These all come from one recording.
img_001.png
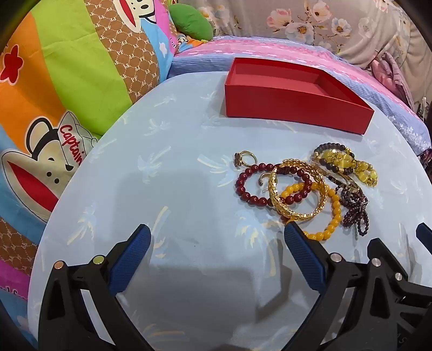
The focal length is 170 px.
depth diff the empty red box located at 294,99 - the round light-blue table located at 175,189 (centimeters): 3.0
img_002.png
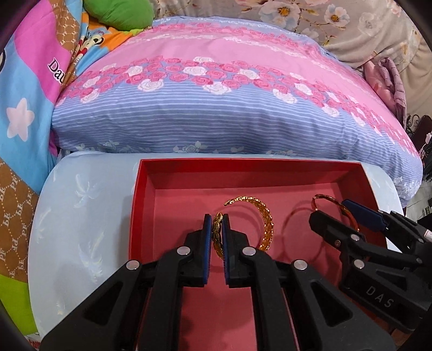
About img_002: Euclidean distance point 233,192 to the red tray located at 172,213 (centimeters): 6.2
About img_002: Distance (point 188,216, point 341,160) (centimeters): 26.9
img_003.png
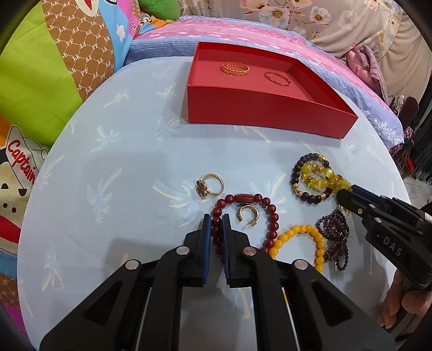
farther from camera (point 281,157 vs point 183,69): point 183,69
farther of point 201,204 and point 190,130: point 190,130
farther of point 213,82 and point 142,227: point 213,82
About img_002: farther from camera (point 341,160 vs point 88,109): point 341,160
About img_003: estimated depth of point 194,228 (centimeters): 12.4
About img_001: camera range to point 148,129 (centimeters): 22.2
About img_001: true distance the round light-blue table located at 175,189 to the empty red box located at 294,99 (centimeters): 18.1
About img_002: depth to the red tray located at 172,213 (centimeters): 14.8
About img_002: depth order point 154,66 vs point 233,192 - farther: point 154,66
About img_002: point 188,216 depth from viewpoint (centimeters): 14.8
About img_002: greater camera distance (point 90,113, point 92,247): point 90,113
